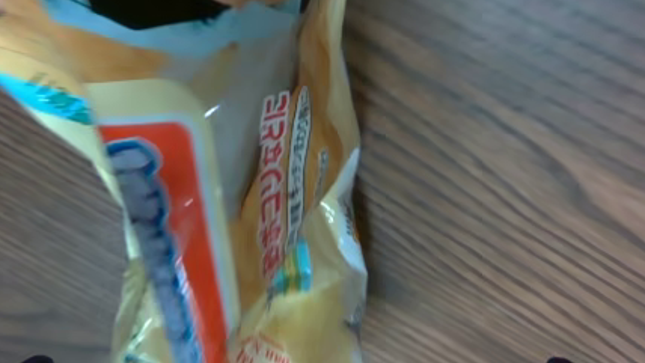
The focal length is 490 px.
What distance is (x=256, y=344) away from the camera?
0.494 feet

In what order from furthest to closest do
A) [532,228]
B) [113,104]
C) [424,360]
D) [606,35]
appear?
[424,360] → [532,228] → [606,35] → [113,104]

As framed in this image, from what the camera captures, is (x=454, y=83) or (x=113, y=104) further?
(x=454, y=83)

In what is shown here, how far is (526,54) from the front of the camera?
0.515 feet

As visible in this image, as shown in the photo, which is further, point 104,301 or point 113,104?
point 104,301

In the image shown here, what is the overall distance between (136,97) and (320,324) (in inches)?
3.91

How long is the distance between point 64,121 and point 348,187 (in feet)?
0.288

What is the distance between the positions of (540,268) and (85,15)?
165mm

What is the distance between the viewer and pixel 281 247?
0.118 m

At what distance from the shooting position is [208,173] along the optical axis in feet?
0.301

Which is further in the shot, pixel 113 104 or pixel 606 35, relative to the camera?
pixel 606 35

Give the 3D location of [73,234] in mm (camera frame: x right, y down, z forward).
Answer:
(-98, 21, 185)

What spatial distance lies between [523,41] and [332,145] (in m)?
0.075

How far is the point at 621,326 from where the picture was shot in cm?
18.6

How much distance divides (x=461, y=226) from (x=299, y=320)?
0.067 metres

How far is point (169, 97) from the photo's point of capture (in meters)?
0.086

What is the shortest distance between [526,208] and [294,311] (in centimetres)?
8.7

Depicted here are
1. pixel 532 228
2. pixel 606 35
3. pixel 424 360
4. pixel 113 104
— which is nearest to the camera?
pixel 113 104

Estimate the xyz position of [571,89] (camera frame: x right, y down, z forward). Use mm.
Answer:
(77, -28, 160)

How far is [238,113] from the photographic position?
0.092 m

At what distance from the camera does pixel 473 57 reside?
0.158 meters

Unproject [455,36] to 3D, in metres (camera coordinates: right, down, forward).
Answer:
(0.041, -0.044, 0.156)

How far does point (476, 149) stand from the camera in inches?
6.58
